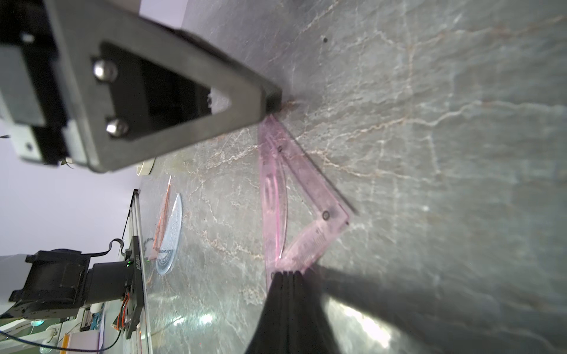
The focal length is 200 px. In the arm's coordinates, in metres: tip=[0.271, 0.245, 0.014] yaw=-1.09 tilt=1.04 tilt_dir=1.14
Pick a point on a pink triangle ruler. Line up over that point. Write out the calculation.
Pink triangle ruler: at (282, 152)
Where the gripper would land: (299, 282)
Error right in the image ≈ -0.012 m
Error up in the image ≈ 0.068 m
Image right, in the arm's axes = (cos(yaw), sin(yaw)) = (cos(-1.09), sin(-1.09)) = (0.462, -0.887)
Image up, in the arm's axes = (-sin(yaw), cos(yaw)) = (0.887, 0.462)
Move = error right * image right + error up * image up = -0.012 * (0.462, -0.887) + 0.068 * (0.887, 0.462) = (0.055, 0.042) m
Goal = tip + move = (0.271, 0.245) + (0.055, 0.042) = (0.326, 0.287) m
Length of the move = sqrt(0.055^2 + 0.042^2) = 0.069 m
Lined up before the move (within 0.02 m)? 0.069 >= 0.02, so no
